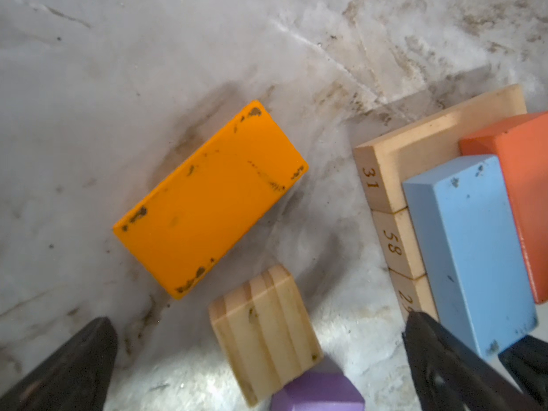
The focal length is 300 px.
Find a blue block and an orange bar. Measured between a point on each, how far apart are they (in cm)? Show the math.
Blue block: at (458, 201), depth ~ 9.9 cm
Orange bar: at (181, 229), depth ~ 9.1 cm
Gap across the image ~ 8.9 cm
Depth gap = 9.9 - 9.1 = 0.8 cm
Straight-line distance = sqrt(gap across the image**2 + depth gap**2) = sqrt(8.9**2 + 0.8**2) = 8.9 cm
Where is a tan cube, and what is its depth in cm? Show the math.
Location: (258, 318)
Edges: (224, 354), (307, 315)
Size in pixels = sqrt((307 - 224)**2 + (354 - 315)**2) = 92 px
True size ~ 2.9 cm
Depth = focal length * true size / size in pixels = 300 * 2.9 / 92 = 9.5 cm
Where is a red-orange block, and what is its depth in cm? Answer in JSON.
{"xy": [523, 139], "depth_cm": 10.6}
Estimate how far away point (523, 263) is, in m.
0.11
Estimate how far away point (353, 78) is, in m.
0.12
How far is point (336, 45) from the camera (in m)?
0.12
